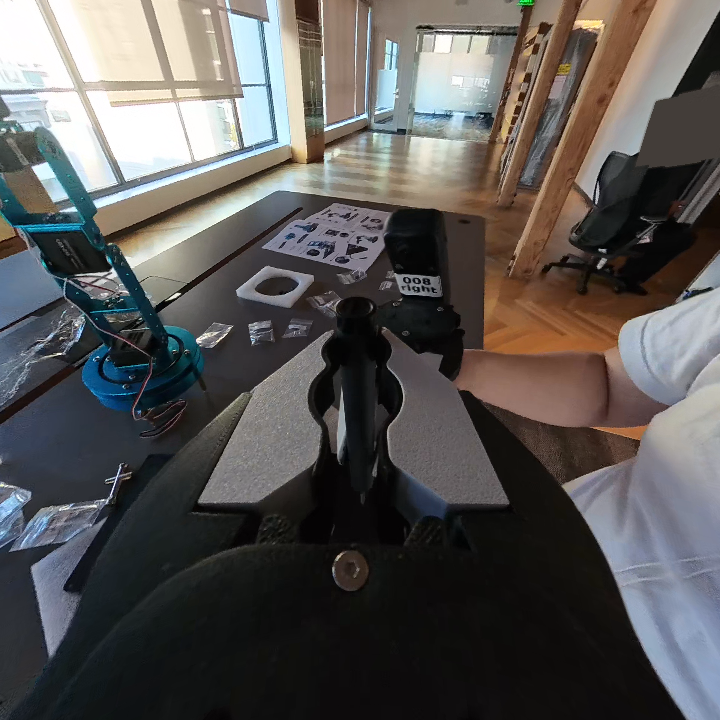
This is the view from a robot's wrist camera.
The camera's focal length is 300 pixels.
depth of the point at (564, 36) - 326.9 cm
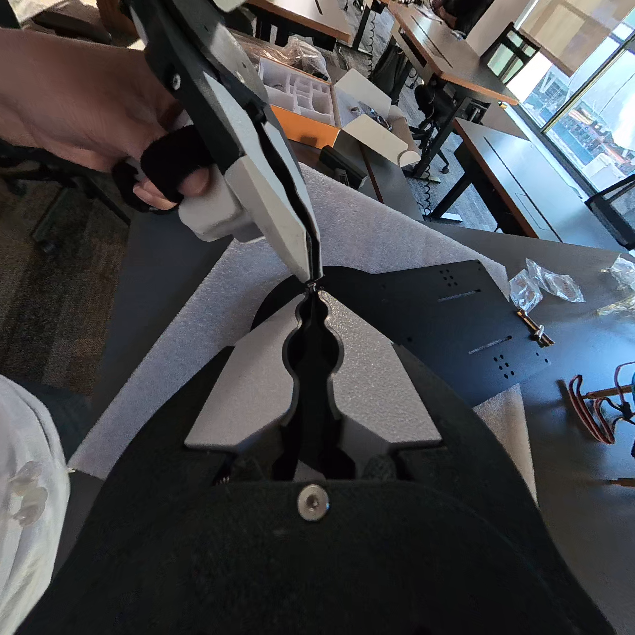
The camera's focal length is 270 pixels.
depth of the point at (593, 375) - 28.2 cm
